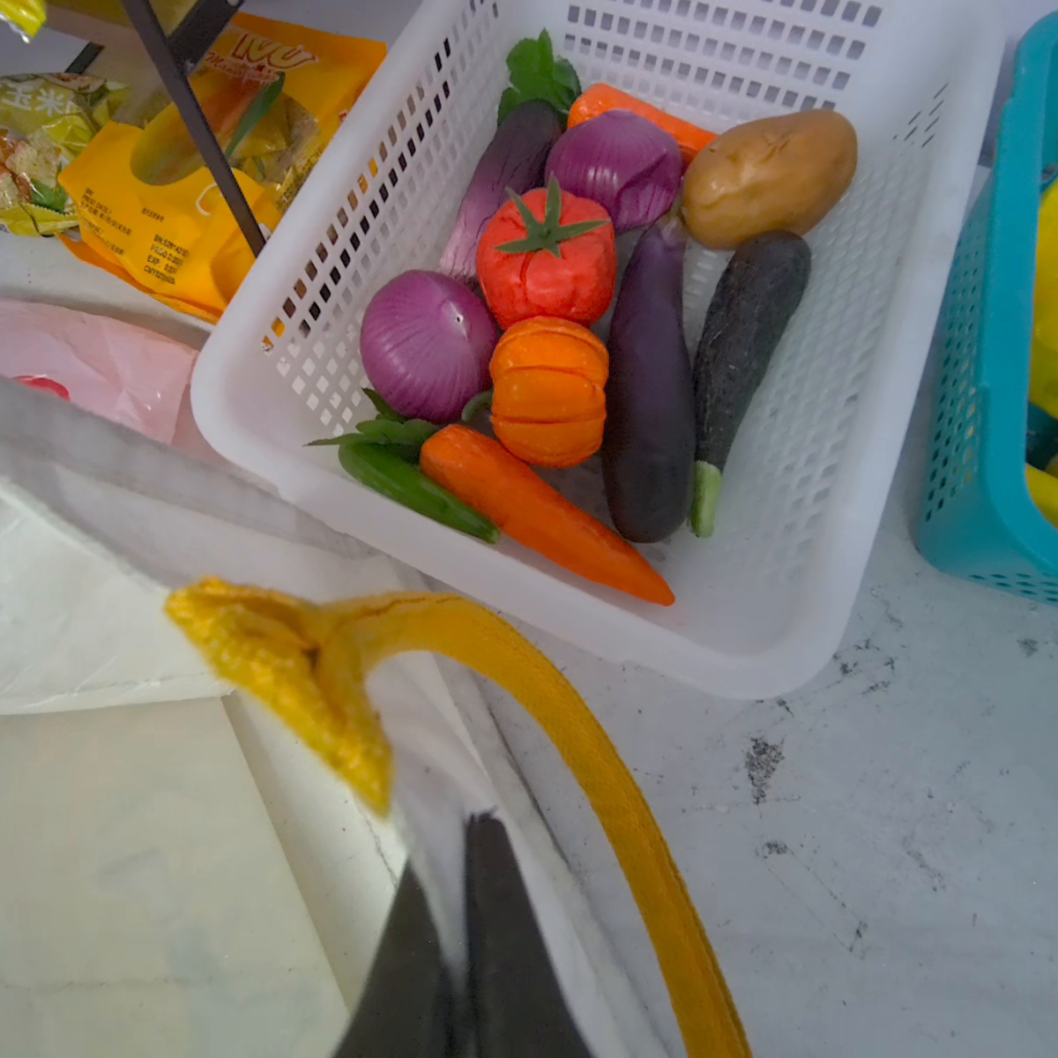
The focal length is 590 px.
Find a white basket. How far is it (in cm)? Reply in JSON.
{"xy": [763, 642], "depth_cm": 20.4}
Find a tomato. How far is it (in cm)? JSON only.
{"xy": [542, 252], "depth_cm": 29.5}
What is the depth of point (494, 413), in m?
0.288
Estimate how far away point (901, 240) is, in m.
0.256
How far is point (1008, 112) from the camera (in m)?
0.254
